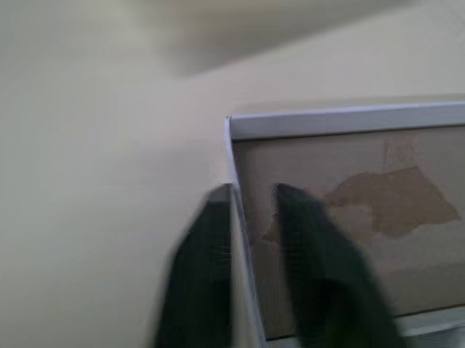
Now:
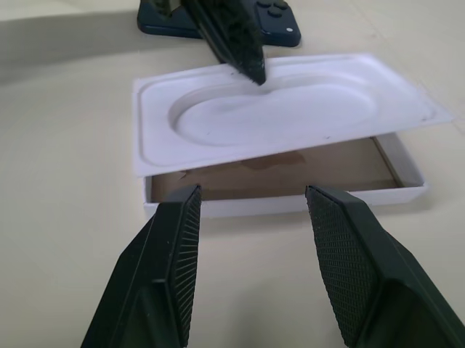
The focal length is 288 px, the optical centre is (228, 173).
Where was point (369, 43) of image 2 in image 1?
out of view
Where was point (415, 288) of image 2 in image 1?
on the gripper
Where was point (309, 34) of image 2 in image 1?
out of view
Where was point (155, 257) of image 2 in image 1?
on the gripper
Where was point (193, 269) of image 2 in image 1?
on the gripper
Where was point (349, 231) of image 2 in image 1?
on the gripper
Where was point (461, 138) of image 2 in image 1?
out of view
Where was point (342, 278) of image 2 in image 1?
on the gripper
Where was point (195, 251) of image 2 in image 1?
on the gripper
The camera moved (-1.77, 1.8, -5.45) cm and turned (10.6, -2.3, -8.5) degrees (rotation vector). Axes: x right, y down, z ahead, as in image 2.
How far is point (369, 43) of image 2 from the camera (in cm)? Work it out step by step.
Match in image 1: out of view, so can't triangulate
Estimated depth ≈ 32.1 cm
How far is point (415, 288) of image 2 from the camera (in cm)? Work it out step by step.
Match in image 1: it moves with the camera, so can't triangulate
Estimated depth ≈ 5.8 cm
